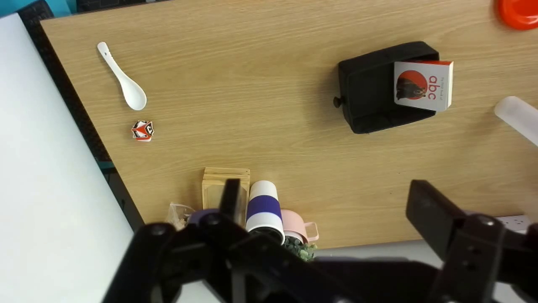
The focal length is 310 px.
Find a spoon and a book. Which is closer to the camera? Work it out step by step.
Spoon: pixel (133, 93), depth ≈ 64.3 cm
Book: pixel (423, 77), depth ≈ 57.8 cm
Depths: 57.8 < 64.3
Answer: book
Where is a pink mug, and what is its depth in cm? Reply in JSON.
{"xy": [294, 224], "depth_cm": 83.3}
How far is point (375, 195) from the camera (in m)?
0.844
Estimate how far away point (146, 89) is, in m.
0.649
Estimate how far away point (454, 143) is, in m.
0.747
